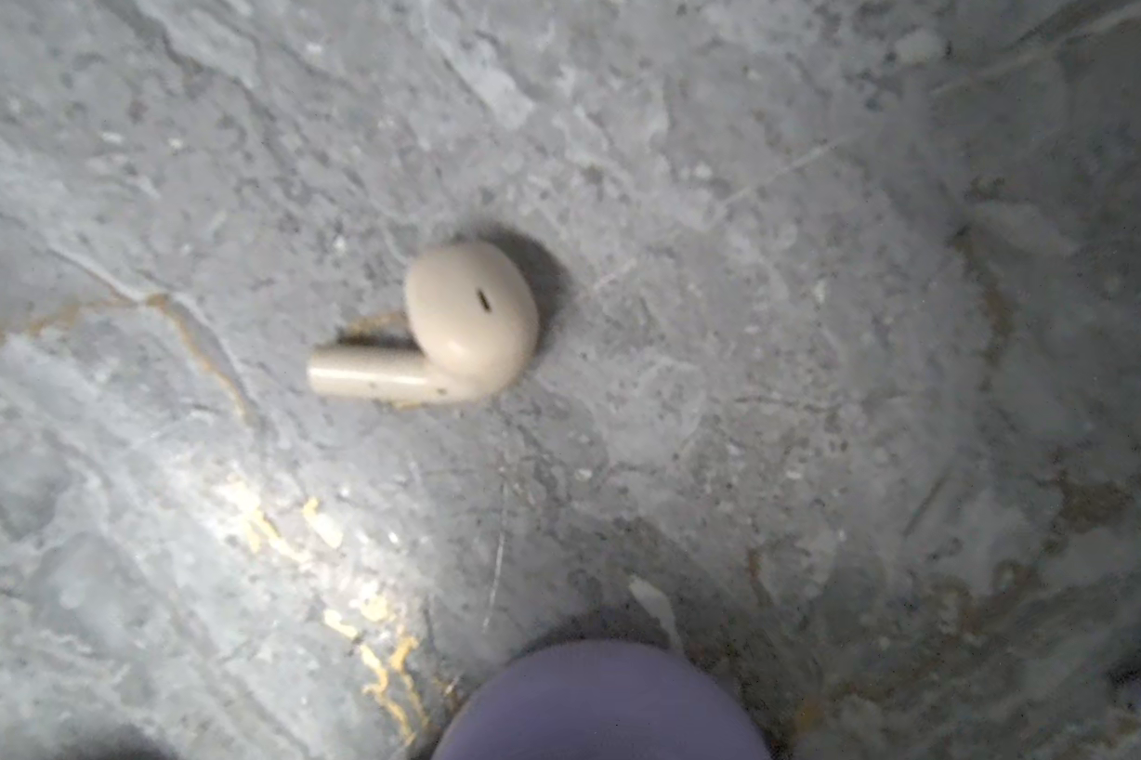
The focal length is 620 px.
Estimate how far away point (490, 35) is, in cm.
7.8
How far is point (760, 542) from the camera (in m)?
0.090
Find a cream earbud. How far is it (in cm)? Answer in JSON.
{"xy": [472, 311], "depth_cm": 7.2}
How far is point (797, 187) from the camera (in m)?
0.082
